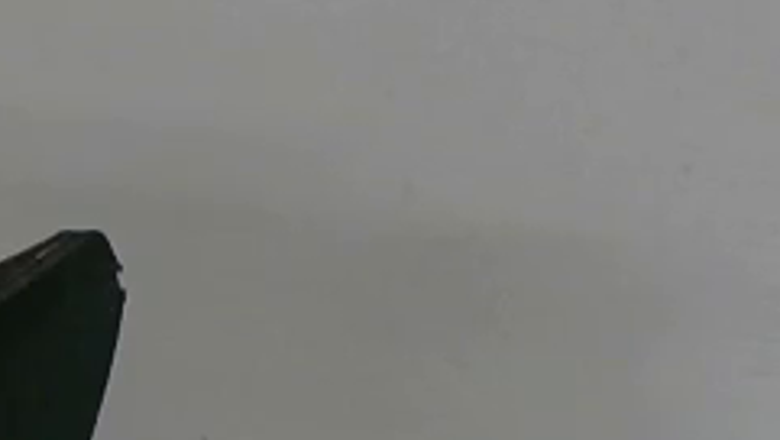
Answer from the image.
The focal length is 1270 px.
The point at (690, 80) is 0.0 cm above the table.
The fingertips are 8.9 cm off the table.
